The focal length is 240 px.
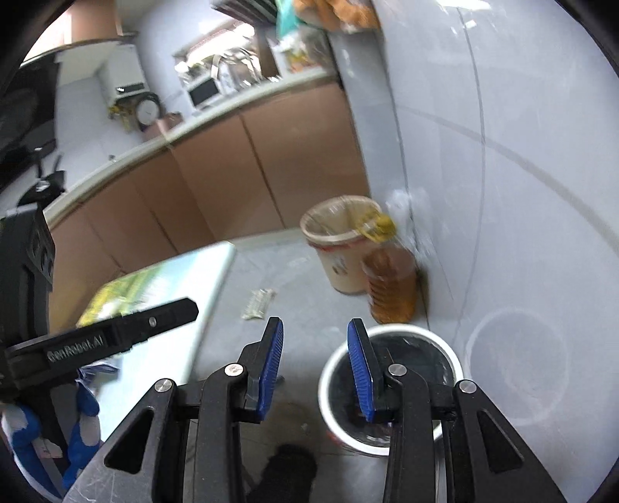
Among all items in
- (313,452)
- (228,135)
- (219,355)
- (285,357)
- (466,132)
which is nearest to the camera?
(466,132)

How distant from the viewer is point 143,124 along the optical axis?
44.38 inches

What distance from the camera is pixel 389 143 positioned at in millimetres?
704

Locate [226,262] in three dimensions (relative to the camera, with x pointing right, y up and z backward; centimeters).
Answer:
(-15.3, 0.2, -39.6)

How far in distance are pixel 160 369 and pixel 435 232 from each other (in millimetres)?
572

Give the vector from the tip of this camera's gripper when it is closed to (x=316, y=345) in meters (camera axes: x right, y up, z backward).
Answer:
(0.003, -0.227, -0.618)

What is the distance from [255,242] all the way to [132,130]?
4.219 feet

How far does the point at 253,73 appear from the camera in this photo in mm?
1127

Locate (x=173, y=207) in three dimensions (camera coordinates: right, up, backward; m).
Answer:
(-0.697, 0.278, -1.010)

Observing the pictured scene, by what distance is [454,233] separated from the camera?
34.1cm

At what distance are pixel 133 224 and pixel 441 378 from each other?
1143mm

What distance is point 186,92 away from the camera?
46.39 inches

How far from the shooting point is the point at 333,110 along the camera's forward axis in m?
0.799

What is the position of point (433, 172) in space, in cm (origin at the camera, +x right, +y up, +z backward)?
(23.0, 17.9, -40.1)

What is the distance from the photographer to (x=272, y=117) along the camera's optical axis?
2.765 ft

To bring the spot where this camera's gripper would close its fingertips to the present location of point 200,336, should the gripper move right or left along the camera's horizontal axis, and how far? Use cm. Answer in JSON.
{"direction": "left", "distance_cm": 15.2}

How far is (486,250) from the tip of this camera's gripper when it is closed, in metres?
0.224

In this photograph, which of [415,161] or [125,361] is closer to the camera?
[125,361]

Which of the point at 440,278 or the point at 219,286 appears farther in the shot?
the point at 440,278

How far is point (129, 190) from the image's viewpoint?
0.744 metres

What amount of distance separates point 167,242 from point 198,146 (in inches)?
18.98

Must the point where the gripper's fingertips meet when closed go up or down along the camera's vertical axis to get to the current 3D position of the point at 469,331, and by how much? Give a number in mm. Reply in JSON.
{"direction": "down", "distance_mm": 65}

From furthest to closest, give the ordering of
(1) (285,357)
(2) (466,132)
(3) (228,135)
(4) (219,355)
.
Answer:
(3) (228,135)
(4) (219,355)
(1) (285,357)
(2) (466,132)

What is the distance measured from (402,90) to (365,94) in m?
0.205

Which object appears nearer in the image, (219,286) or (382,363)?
(382,363)

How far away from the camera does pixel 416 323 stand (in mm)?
702

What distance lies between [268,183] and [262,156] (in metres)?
0.136
